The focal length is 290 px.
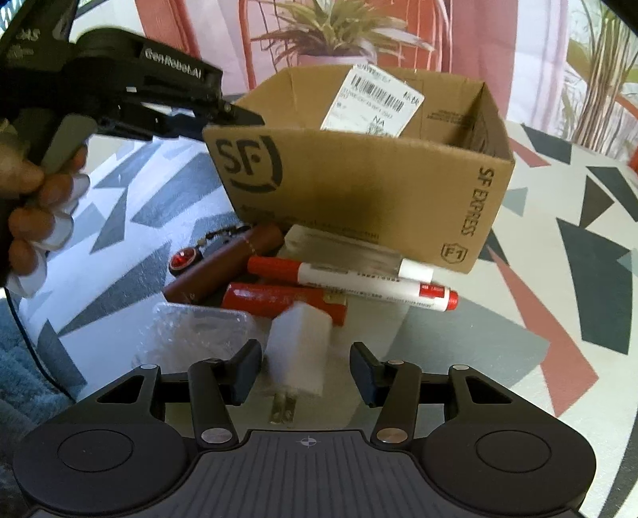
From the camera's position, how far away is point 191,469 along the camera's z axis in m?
0.045

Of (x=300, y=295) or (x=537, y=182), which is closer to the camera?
(x=300, y=295)

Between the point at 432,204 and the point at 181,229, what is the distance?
0.231 m

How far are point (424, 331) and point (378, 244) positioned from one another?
71mm

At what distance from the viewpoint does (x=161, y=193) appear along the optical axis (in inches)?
13.10

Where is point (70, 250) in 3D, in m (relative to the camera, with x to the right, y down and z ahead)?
(-0.311, -0.038, 0.303)

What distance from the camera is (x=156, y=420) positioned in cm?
5.8

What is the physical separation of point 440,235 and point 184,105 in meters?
0.179

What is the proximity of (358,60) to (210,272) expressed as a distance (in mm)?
477

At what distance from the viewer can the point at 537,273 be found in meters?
0.187

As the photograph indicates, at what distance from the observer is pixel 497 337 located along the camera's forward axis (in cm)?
16.5

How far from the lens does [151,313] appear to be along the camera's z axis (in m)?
0.219

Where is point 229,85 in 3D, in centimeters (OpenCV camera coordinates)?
(-17.9, -45.9, 58.4)

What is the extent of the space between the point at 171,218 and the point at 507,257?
1.064ft

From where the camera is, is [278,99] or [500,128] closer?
[500,128]

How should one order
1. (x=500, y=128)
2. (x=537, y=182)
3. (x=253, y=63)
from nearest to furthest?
(x=500, y=128) → (x=537, y=182) → (x=253, y=63)

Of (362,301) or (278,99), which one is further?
(278,99)

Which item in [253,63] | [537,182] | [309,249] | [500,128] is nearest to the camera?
[500,128]

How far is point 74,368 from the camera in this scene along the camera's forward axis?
0.193 m

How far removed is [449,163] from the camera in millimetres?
140

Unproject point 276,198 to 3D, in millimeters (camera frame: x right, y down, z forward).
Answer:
(-21, -60, 215)

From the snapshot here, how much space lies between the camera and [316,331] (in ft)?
0.468

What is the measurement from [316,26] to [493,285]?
524 millimetres
